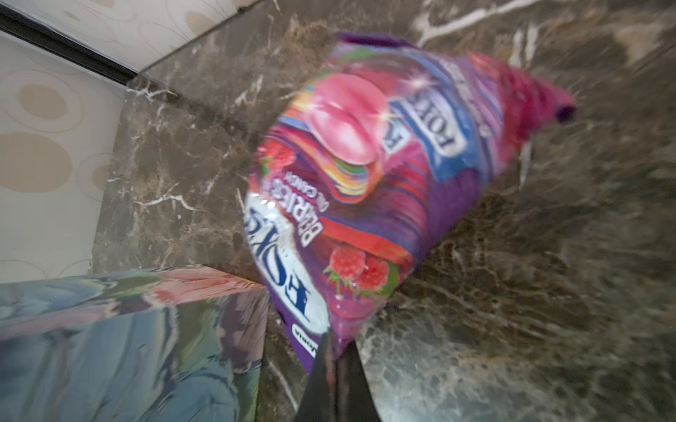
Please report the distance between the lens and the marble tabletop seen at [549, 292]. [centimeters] 9.5 cm.
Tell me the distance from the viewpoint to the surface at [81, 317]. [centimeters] 10.2 cm.
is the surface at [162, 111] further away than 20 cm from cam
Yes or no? Yes.
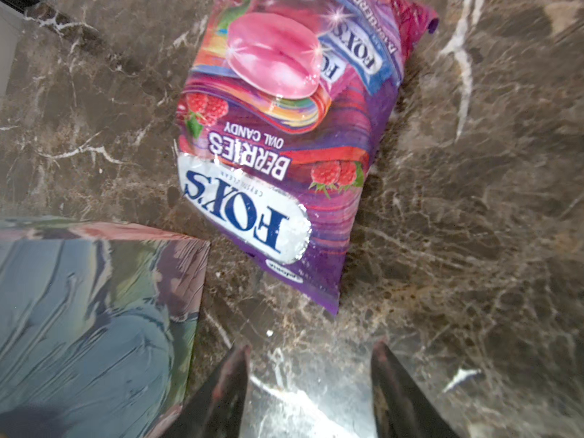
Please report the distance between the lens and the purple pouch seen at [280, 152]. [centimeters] 12.0 cm.
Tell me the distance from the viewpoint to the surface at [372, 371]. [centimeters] 9.6 cm.
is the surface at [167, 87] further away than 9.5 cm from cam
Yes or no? Yes.
